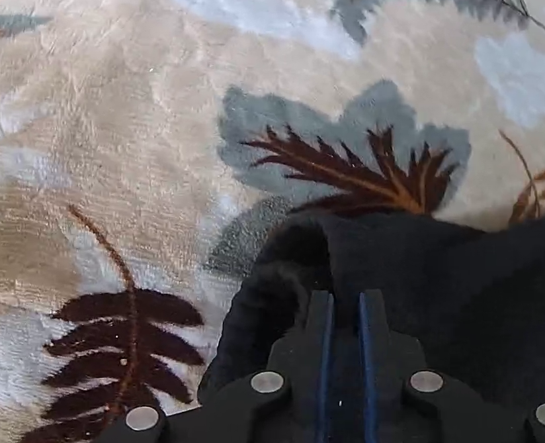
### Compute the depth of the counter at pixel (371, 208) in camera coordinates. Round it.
can't see any counter

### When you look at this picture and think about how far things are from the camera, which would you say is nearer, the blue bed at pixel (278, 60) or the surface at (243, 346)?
not visible

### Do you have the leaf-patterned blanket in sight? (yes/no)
yes

